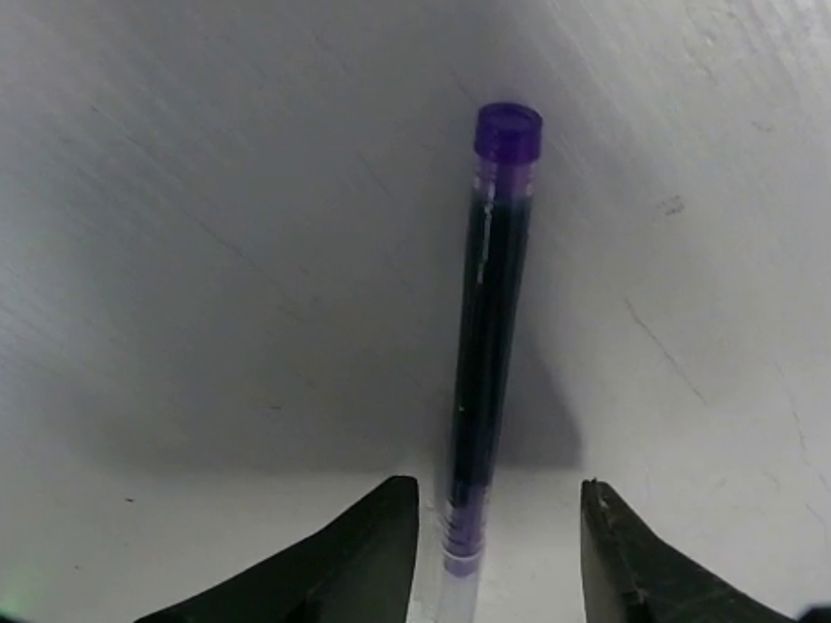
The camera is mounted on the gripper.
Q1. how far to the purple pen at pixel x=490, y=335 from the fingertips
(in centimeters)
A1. 3.8 centimetres

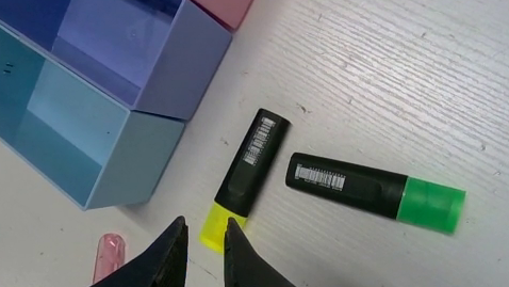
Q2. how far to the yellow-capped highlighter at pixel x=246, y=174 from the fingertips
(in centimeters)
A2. 14.0 centimetres

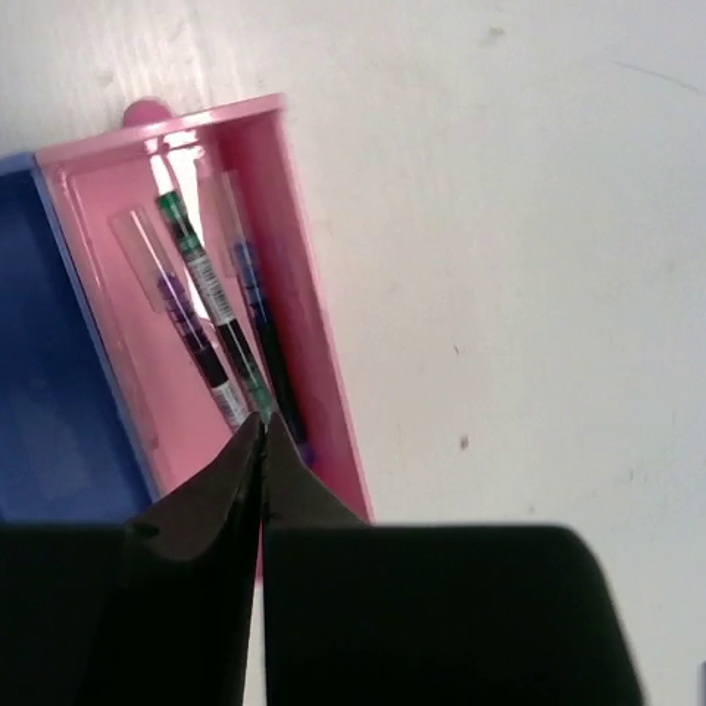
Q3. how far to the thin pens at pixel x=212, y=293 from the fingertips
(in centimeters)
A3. 11.0 centimetres

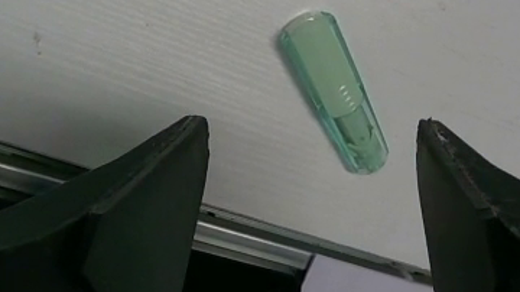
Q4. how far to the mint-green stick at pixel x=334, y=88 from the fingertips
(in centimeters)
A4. 11.8 centimetres

